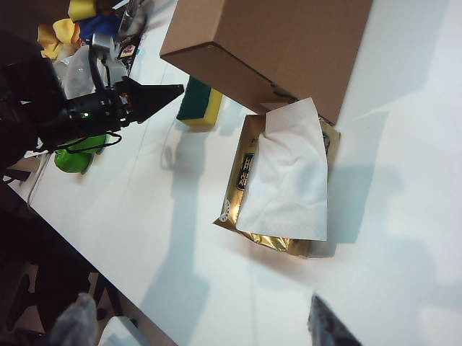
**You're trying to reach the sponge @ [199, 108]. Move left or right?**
left

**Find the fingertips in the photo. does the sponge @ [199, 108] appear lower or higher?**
higher

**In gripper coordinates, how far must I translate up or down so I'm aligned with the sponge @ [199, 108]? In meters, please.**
0.099m down

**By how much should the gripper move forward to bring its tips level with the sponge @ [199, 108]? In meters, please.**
0.419m

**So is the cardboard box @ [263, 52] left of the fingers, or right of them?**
right

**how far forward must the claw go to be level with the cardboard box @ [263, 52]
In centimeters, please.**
22.1cm

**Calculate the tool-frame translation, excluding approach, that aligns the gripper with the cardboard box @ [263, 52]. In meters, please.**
0.028m right and 0.024m up

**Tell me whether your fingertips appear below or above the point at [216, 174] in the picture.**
below

